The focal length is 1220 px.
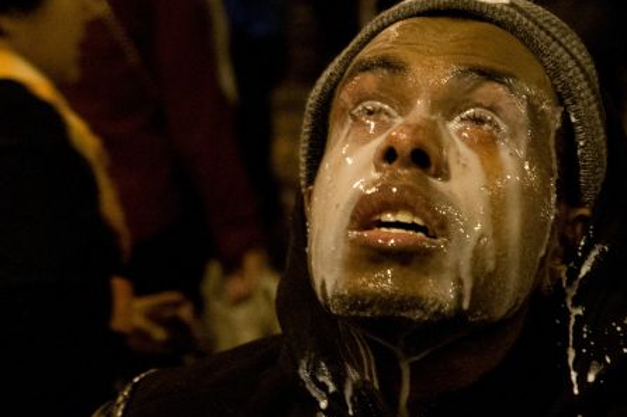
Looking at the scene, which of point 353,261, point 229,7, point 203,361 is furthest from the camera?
point 229,7

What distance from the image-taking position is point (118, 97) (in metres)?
3.63

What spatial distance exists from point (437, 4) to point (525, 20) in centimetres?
14

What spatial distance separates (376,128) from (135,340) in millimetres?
1061

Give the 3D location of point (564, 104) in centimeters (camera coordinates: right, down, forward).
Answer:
(39, -16, 189)

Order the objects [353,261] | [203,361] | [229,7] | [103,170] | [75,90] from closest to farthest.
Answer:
[353,261]
[203,361]
[103,170]
[75,90]
[229,7]

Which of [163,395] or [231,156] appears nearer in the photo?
[163,395]

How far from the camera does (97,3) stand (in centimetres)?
354

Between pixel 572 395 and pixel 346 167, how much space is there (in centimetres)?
47

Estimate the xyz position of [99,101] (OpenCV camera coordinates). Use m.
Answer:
(-0.63, -0.31, 3.60)

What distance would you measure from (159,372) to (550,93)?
0.79 m

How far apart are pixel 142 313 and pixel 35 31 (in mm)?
683

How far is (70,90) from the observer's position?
3.57 metres

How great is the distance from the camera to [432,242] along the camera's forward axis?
168 cm

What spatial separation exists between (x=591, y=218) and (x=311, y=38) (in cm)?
1072

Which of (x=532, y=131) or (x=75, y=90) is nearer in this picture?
(x=532, y=131)

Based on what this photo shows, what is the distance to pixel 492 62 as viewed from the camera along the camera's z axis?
1841 mm

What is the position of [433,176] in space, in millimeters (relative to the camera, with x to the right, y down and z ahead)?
(171, -46, 1738)

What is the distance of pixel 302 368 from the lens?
6.08 ft

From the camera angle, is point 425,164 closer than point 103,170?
Yes

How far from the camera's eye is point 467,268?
1.68 metres

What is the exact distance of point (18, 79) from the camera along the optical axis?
2.57 metres

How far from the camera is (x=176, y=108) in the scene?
3699mm
